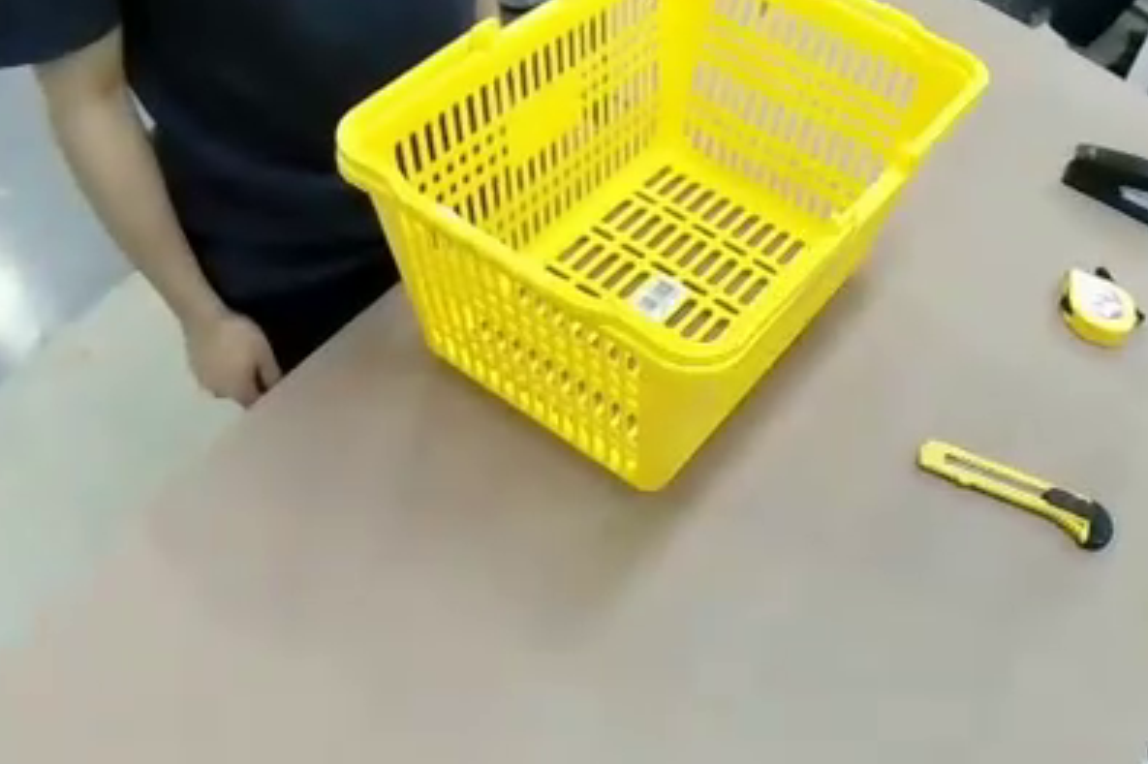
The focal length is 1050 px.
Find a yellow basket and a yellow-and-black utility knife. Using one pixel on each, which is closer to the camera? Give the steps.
Yellow basket: at (661, 187), depth ≈ 79.3 cm
Yellow-and-black utility knife: at (1015, 495), depth ≈ 69.8 cm
Comparison: 69.8 < 79.3
Closer to the camera: yellow-and-black utility knife
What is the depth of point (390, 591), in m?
0.59
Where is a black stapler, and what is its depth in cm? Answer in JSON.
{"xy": [1129, 187], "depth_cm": 88.2}
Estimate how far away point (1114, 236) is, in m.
0.88
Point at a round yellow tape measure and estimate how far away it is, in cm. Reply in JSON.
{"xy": [1100, 309], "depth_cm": 79.3}
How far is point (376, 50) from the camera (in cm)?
69.4
